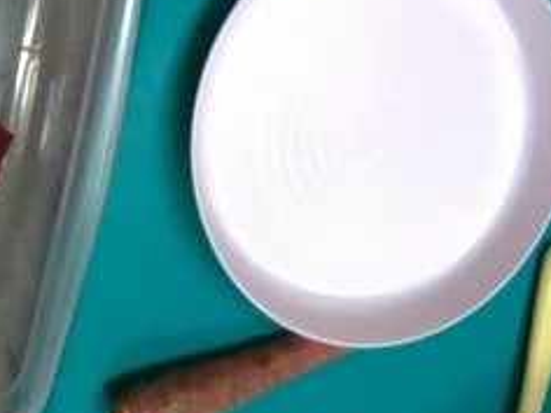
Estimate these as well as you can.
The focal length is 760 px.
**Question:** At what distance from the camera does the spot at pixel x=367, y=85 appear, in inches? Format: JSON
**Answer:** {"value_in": 14.0}

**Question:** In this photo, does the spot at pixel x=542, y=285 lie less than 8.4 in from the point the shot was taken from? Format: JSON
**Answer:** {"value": false}

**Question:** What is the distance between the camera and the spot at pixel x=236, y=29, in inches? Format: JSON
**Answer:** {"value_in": 12.5}

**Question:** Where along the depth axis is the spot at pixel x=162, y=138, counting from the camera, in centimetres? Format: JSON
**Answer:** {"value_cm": 31.9}

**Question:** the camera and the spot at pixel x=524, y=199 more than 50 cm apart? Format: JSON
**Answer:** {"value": false}

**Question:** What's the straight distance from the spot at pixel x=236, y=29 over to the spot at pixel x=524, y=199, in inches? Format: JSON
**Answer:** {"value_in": 6.6}

